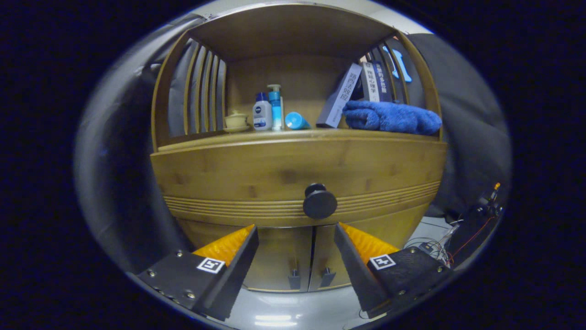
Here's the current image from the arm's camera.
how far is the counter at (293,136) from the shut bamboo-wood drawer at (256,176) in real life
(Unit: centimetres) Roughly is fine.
7 centimetres

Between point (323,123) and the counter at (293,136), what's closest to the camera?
the counter at (293,136)

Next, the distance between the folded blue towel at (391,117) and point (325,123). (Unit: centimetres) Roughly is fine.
20 centimetres

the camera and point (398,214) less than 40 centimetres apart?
yes

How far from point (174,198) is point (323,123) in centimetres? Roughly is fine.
39 centimetres

